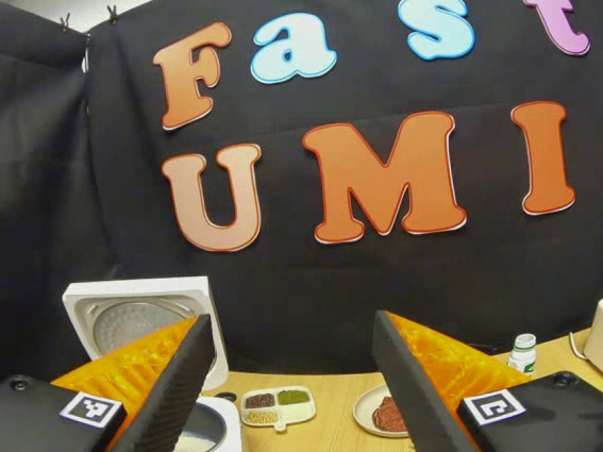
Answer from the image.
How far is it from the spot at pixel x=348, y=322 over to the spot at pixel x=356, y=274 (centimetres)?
approximately 15.2 centimetres
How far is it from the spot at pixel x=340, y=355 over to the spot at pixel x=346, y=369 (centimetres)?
approximately 5.6 centimetres
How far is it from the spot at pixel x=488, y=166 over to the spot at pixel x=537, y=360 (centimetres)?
approximately 55.6 centimetres
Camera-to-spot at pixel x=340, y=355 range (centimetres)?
approximately 86.5 centimetres
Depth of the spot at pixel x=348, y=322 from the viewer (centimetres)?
approximately 84.3 centimetres
